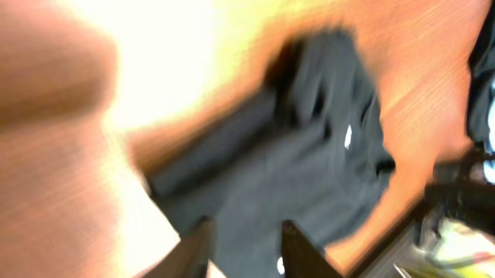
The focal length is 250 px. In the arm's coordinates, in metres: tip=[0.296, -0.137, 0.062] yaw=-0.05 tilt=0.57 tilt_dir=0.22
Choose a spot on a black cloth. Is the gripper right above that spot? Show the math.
Black cloth: pixel (271, 170)
Going straight down, the gripper lands at: (187, 165)
Error right in the picture ≈ 0.047 m
Error up in the picture ≈ -0.006 m
Picture right, in the arm's axes = (cos(yaw), sin(yaw)) = (cos(-0.05), sin(-0.05)) = (0.999, -0.050)
Picture up, in the arm's axes = (-sin(yaw), cos(yaw)) = (0.050, 0.999)
Move = error right * picture right + error up * picture up = 0.047 * (0.999, -0.050) + (-0.006) * (0.050, 0.999) = (0.047, -0.008) m
New position = tip + move = (0.296, -0.137) + (0.047, -0.008) = (0.343, -0.145) m
Length of the move = sqrt(0.047^2 + (-0.008)^2) = 0.048 m
Lined up (within 0.02 m)? 0.048 >= 0.02, so no
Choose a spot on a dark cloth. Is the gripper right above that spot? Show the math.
Dark cloth: pixel (482, 58)
Going straight down, the gripper lands at: (187, 165)
Error right in the picture ≈ 0.408 m
Error up in the picture ≈ 0.066 m
Picture right, in the arm's axes = (cos(yaw), sin(yaw)) = (cos(-0.05), sin(-0.05)) = (0.999, -0.050)
Picture up, in the arm's axes = (-sin(yaw), cos(yaw)) = (0.050, 0.999)
Move = error right * picture right + error up * picture up = 0.408 * (0.999, -0.050) + 0.066 * (0.050, 0.999) = (0.411, 0.046) m
New position = tip + move = (0.296, -0.137) + (0.411, 0.046) = (0.707, -0.091) m
Length of the move = sqrt(0.411^2 + 0.046^2) = 0.414 m
Lined up (within 0.02 m)? 0.414 >= 0.02, so no
